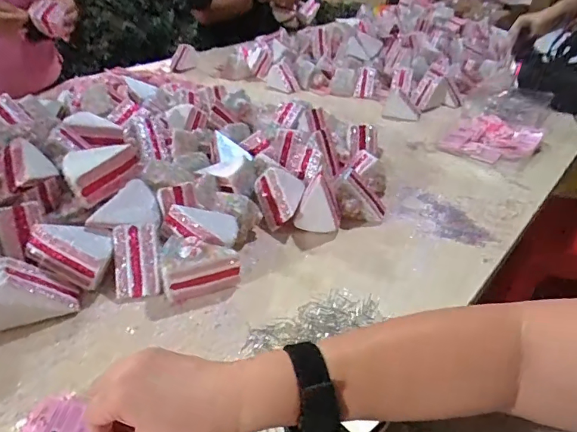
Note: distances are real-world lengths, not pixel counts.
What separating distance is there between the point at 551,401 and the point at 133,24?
2.784m

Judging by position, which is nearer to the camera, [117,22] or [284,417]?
[284,417]

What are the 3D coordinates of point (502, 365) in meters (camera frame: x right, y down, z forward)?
(0.140, 0.098, 0.300)

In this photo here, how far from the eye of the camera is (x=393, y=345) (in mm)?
325

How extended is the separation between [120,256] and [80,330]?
92mm

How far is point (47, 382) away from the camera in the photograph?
428 mm

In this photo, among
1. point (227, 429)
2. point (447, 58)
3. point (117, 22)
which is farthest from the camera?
point (117, 22)

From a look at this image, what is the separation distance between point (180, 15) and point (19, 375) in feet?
8.346

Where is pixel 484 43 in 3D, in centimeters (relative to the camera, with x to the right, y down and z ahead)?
(62.3, -55.1, 146.1)

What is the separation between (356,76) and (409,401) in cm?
106.2

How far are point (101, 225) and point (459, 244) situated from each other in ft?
1.593

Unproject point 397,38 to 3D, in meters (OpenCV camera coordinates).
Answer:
(0.330, -0.539, 1.390)

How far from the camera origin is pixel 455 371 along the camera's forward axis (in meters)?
0.308

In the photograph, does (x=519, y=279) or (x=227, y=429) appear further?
(x=519, y=279)

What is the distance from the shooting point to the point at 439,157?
0.908 metres

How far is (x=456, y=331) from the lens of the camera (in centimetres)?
32.2

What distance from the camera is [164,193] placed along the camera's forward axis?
1.904 ft

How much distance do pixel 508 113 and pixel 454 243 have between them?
0.576 meters

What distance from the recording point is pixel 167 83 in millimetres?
1059

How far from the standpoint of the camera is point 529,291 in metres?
1.209

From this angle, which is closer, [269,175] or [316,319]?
[316,319]

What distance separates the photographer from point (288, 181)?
26.66 inches

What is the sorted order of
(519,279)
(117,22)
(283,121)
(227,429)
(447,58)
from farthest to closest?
(117,22) → (447,58) → (519,279) → (283,121) → (227,429)
